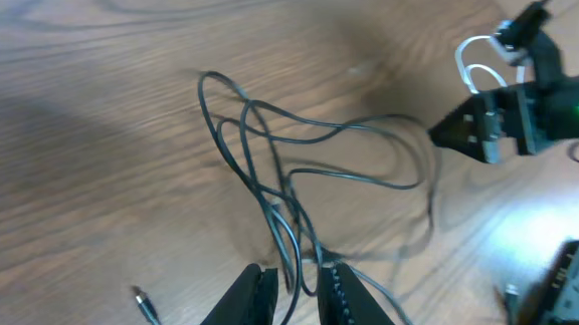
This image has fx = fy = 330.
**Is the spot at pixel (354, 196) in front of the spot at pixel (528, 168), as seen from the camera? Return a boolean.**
true

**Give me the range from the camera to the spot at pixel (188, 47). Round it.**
about 40 centimeters

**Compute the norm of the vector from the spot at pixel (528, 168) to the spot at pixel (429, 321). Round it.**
about 36 centimeters

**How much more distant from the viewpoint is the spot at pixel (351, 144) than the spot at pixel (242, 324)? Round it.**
about 37 centimeters

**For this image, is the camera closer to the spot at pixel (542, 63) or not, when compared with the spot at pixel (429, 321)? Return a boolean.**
true

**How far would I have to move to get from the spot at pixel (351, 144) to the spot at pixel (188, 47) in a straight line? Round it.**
about 24 centimeters

